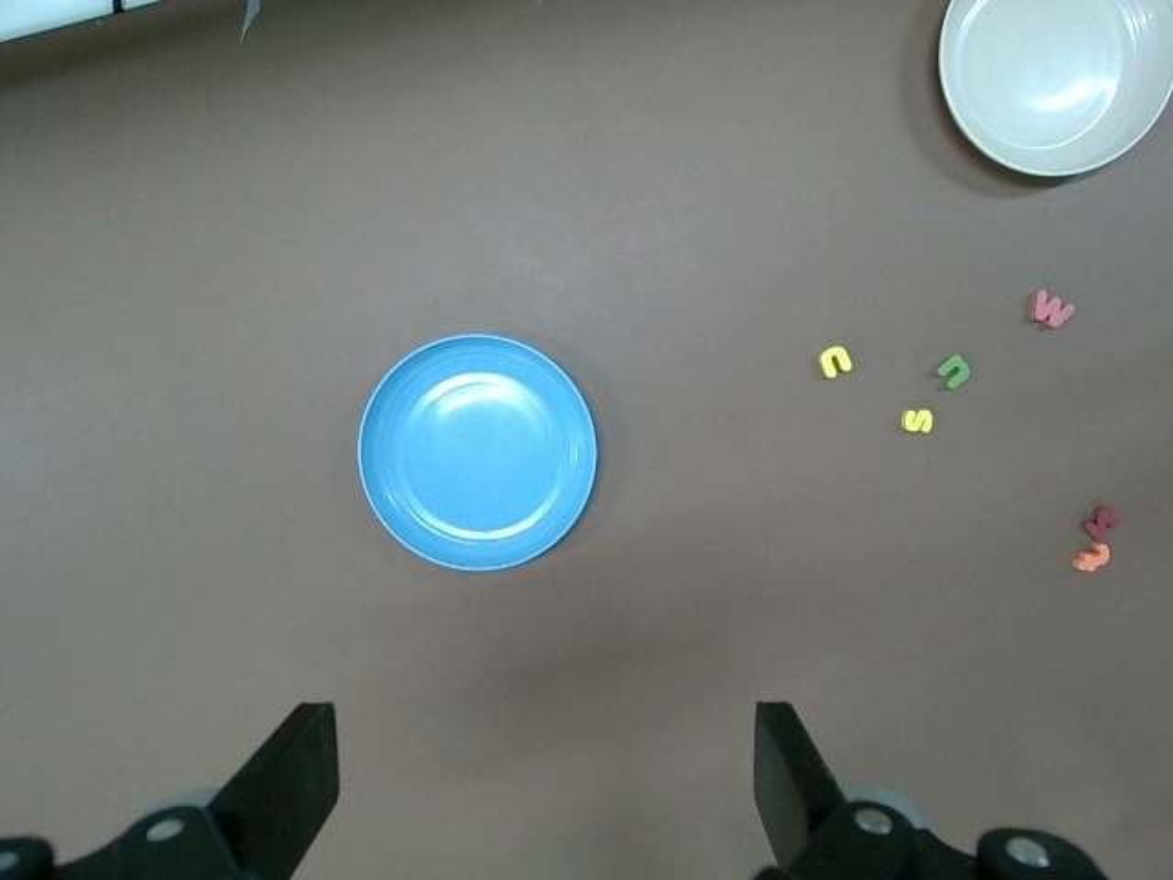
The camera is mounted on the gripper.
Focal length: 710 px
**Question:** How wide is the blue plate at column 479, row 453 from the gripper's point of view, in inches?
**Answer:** 7.8

